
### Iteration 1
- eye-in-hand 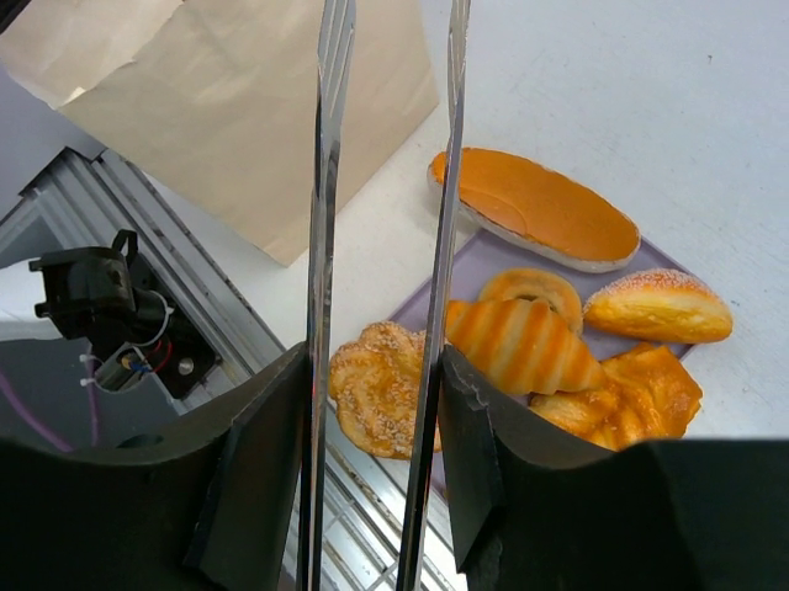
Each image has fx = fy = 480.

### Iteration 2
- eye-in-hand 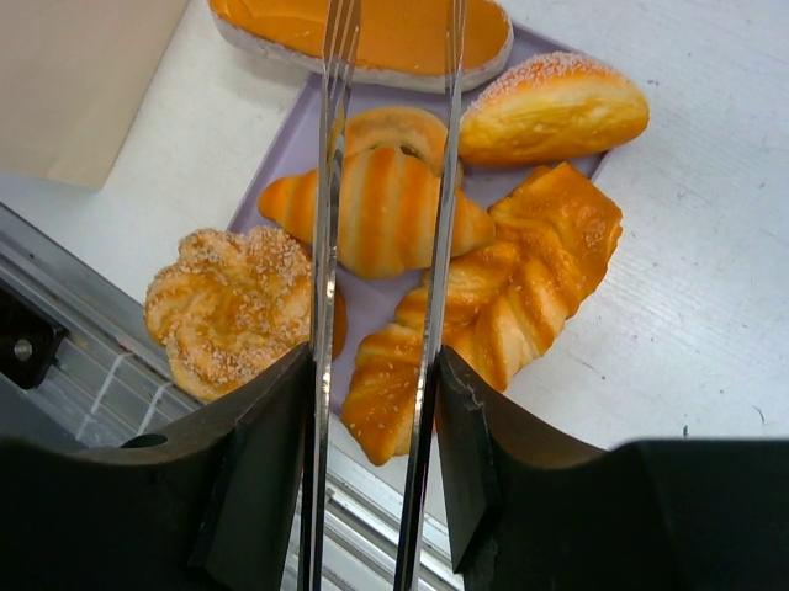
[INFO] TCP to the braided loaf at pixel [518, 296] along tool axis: 10.8 cm
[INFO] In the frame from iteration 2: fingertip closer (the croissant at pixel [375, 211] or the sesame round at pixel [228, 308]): The croissant
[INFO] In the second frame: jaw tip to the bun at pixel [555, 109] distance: 20.6 cm
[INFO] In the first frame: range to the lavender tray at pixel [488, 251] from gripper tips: 36.4 cm
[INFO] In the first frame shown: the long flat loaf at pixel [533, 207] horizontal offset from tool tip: Right: 13.2 cm
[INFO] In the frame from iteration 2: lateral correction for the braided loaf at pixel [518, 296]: Right
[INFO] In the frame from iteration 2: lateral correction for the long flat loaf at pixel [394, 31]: Right: 0.5 cm
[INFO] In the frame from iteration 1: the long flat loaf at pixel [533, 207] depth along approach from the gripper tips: 26.7 cm
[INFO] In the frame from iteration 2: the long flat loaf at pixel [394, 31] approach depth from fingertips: 25.3 cm
